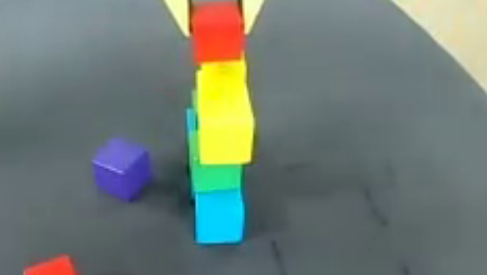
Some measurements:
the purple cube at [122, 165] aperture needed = 42 mm
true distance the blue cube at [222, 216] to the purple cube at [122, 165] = 81 mm
